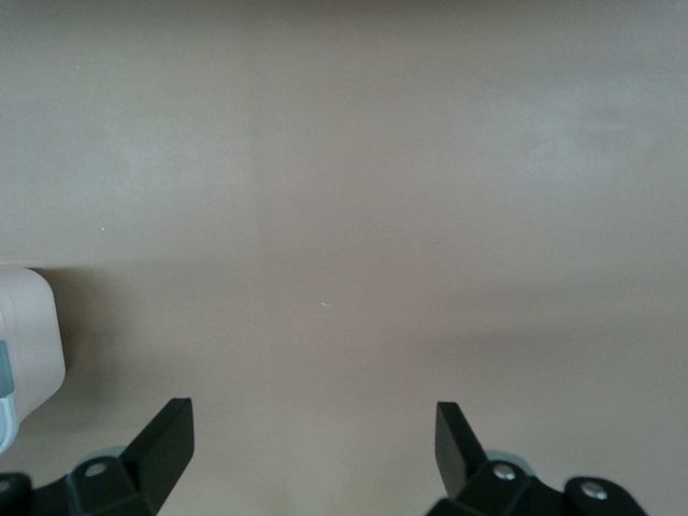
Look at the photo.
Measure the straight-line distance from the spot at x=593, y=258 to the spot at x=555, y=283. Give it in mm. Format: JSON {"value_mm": 67}
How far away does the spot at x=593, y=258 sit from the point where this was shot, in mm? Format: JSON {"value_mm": 612}
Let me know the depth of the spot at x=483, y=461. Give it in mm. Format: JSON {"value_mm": 113}
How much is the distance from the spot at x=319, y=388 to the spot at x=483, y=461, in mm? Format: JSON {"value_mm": 544}
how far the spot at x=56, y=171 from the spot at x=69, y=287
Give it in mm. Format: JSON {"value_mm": 167}
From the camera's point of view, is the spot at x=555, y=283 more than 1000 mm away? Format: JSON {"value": false}
